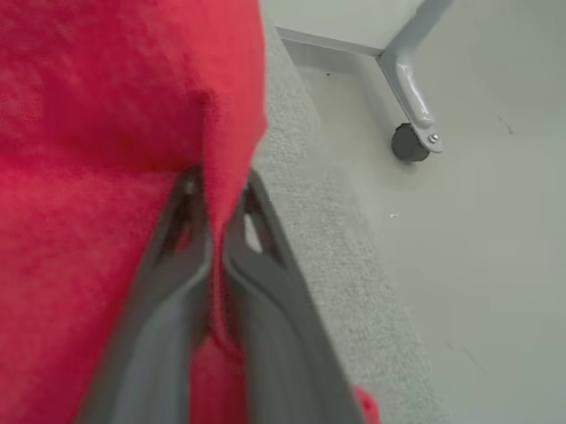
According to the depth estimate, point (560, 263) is 119 cm from the camera.
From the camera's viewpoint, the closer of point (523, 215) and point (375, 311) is point (375, 311).
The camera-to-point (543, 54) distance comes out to 167 cm.
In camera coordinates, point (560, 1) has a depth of 198 cm.
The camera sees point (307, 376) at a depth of 7 cm.
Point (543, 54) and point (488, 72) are 31 cm apart.
